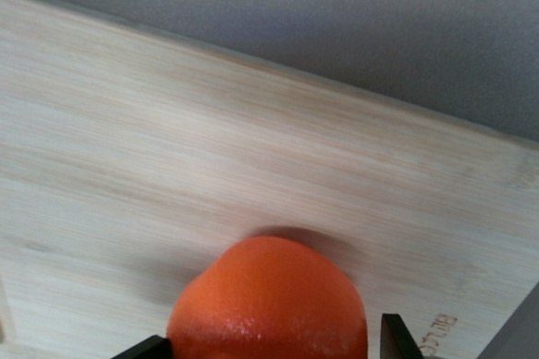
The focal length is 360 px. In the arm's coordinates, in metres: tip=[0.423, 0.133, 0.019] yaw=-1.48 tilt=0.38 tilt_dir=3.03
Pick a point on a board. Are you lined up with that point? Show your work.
Board: at (184, 136)
Going straight down, the gripper lands at: (278, 311)
Offset right in the picture ≈ -0.032 m
Offset up in the picture ≈ 0.089 m
Picture right, in the arm's axes = (cos(yaw), sin(yaw)) = (cos(-1.48), sin(-1.48)) = (0.091, -0.996)
Picture up, in the arm's axes = (-sin(yaw), cos(yaw)) = (0.996, 0.091)
Move = offset right × picture right + offset up × picture up = -0.032 × (0.091, -0.996) + 0.089 × (0.996, 0.091) = (0.086, 0.040) m
New position = tip + move = (0.423, 0.133) + (0.086, 0.040) = (0.509, 0.173) m
Length of the move = √(0.086² + 0.040²) = 0.095 m
Lined up (within 0.02 m)? 0.095 ≥ 0.02, so no
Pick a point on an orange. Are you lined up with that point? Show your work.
Orange: at (267, 314)
Going straight down, the gripper lands at: (278, 311)
Offset right in the picture ≈ 0.004 m
Offset up in the picture ≈ 0.041 m
Picture right, in the arm's axes = (cos(yaw), sin(yaw)) = (cos(-1.48), sin(-1.48)) = (0.091, -0.996)
Picture up, in the arm's axes = (-sin(yaw), cos(yaw)) = (0.996, 0.091)
Move = offset right × picture right + offset up × picture up = 0.004 × (0.091, -0.996) + 0.041 × (0.996, 0.091) = (0.041, 0.000) m
New position = tip + move = (0.423, 0.133) + (0.041, 0.000) = (0.464, 0.133) m
Length of the move = √(0.041² + 0.000²) = 0.041 m
Lined up (within 0.02 m)? 0.041 ≥ 0.02, so no
